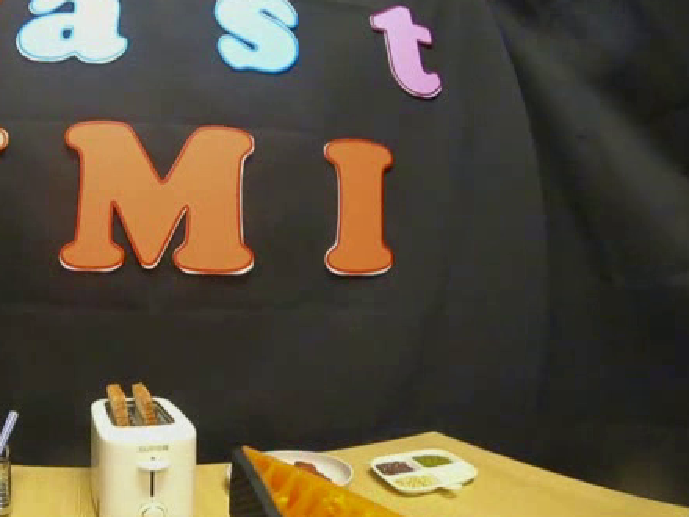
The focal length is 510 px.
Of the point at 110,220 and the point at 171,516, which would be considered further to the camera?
the point at 110,220

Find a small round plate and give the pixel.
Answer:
[326,467]

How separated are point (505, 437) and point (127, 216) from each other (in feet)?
3.451

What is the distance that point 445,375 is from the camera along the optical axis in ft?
3.620

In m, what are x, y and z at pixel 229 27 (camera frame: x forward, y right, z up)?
(0.939, -0.193, 0.539)

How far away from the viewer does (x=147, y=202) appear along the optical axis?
82.5 cm

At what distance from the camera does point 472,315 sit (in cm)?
114.0

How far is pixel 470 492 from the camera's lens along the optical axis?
0.715 m

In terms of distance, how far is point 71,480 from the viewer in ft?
2.008

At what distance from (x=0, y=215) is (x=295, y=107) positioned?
0.607 m

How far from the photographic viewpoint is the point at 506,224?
120.5 centimetres

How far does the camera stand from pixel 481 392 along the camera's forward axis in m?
1.145

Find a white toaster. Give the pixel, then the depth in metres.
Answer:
[143, 462], 0.528 metres

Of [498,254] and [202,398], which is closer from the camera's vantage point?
[202,398]

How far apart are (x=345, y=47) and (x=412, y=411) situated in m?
0.889

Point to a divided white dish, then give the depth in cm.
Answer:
(423, 470), 77.3 cm

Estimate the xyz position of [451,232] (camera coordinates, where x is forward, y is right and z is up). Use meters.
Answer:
(1.131, 0.244, 0.061)

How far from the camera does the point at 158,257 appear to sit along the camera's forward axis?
2.719 feet

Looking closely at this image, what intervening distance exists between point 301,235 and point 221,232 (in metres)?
0.155

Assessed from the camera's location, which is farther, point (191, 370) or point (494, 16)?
point (494, 16)
